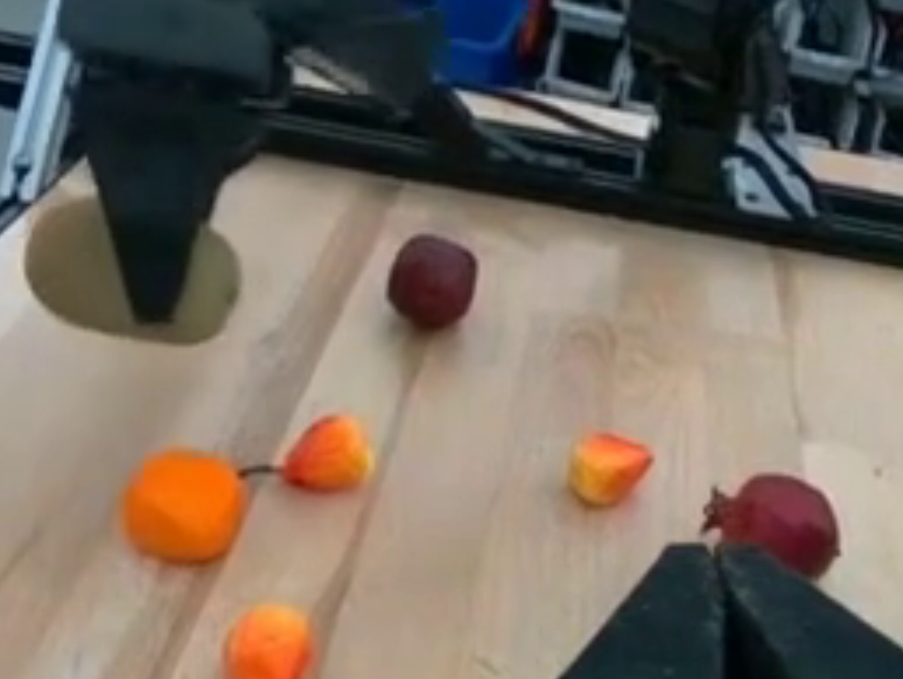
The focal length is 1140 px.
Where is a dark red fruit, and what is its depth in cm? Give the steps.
Location: (432, 271)
Opposite edges: (416, 322), (447, 244)
Apparent size = sqrt((447 - 416)**2 + (322 - 244)**2) = 84 px
Actual size ~ 4.2 cm
Distance = focal length * actual size / apparent size = 1140 * 4.2 / 84 = 57.0 cm
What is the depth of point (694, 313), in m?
0.640
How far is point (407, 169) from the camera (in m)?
0.714
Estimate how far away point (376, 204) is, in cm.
68.2
